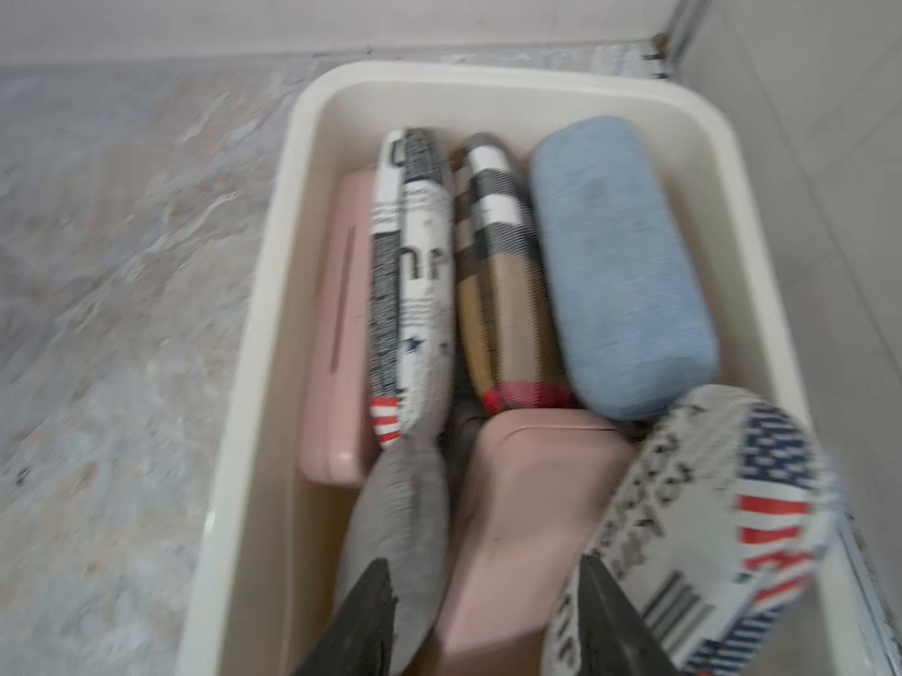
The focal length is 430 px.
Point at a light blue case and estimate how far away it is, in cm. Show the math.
Pixel: (635, 330)
Opposite edges: (549, 291), (685, 248)
Size in the image = √((685 - 549)² + (291 - 248)²) = 143 px
True size ≈ 6.4 cm
Depth = focal length · true size / size in the image = 430 · 6.4 / 143 = 19.2 cm
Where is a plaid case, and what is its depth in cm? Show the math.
Pixel: (508, 332)
Opposite edges: (457, 285), (541, 266)
Size in the image = √((541 - 457)² + (285 - 266)²) = 86 px
True size ≈ 4.3 cm
Depth = focal length · true size / size in the image = 430 · 4.3 / 86 = 21.5 cm
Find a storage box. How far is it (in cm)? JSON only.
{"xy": [276, 520], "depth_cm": 18.7}
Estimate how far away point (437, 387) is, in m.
0.19
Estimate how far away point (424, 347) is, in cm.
19.3
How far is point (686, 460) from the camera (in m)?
0.14
